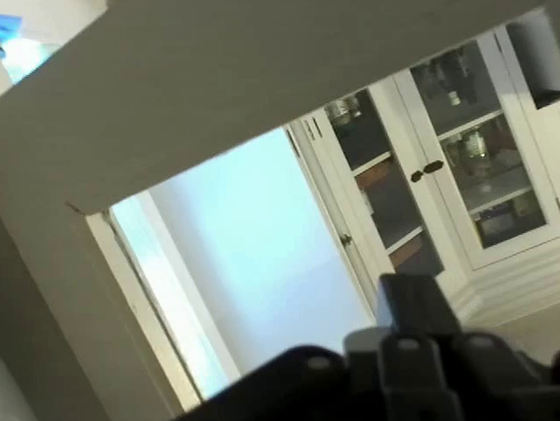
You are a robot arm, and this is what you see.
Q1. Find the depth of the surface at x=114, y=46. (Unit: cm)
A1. 24.4 cm

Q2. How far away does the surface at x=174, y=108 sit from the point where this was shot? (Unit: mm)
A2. 241 mm

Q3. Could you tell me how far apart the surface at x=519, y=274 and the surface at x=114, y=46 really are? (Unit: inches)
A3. 74.1 in

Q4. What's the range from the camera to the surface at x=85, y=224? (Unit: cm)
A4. 28.1 cm

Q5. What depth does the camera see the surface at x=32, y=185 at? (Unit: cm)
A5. 28.6 cm

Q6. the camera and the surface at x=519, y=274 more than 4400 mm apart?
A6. no

